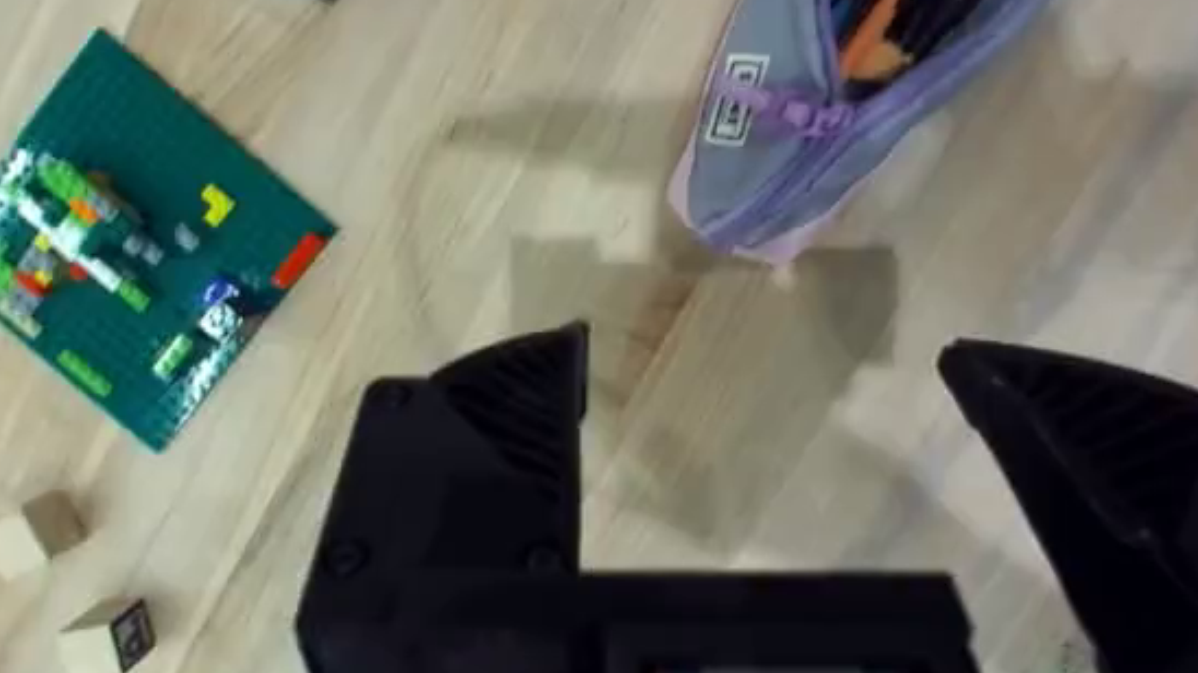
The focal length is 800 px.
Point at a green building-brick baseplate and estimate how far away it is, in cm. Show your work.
Pixel: (116, 123)
Endpoints: (37, 352), (221, 132)
Size in pixels = sqrt((221 - 37)^2 + (352 - 132)^2) = 287 px
Real size: about 15.7 cm
Distance from the camera = focal length * real size / size in pixels = 800 * 15.7 / 287 = 43.8 cm
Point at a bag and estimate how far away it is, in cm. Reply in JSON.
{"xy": [785, 147], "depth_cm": 31.8}
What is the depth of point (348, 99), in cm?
40.8
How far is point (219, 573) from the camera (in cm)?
44.0
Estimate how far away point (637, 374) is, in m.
0.411
